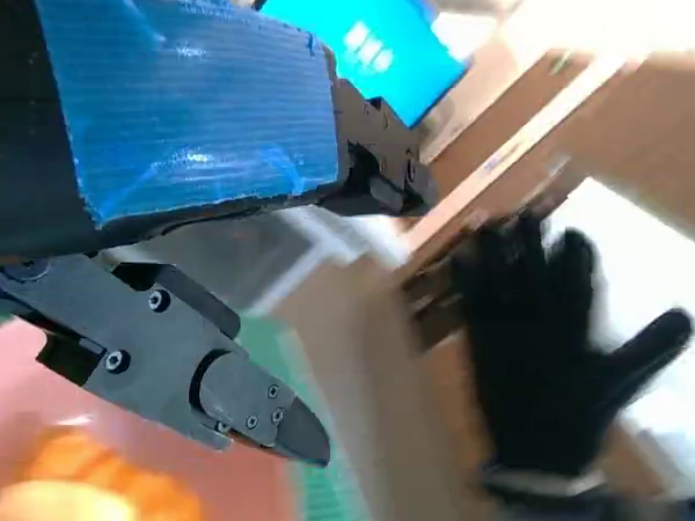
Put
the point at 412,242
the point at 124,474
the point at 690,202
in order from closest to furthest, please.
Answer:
the point at 124,474, the point at 690,202, the point at 412,242

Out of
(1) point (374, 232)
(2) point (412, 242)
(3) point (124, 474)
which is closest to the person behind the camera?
(3) point (124, 474)

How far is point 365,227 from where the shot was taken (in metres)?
1.184

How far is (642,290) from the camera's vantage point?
2212 millimetres

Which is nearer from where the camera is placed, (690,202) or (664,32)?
(690,202)

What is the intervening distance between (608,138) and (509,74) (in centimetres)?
150.8

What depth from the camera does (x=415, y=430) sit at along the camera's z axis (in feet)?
7.378

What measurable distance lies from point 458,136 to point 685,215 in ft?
7.530

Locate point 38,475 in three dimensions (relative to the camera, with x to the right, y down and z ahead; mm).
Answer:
(-156, 109, 226)

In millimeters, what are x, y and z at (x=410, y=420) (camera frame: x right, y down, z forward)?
(315, 803, 2278)

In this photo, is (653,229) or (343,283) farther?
(343,283)

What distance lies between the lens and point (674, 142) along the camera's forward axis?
2.473 metres

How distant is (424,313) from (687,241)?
1.438 meters

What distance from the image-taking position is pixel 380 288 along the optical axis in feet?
10.466

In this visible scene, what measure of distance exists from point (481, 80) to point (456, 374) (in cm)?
296.3

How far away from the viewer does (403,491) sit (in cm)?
183.4

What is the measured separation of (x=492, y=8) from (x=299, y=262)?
3875 millimetres

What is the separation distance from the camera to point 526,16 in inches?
160.84

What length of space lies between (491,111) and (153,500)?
4.267 m

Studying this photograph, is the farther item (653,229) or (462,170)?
(462,170)

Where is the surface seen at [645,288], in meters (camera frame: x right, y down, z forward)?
(1.444, 0.137, 2.200)

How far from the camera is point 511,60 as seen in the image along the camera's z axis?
4.070 m

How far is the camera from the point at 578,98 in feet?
10.744
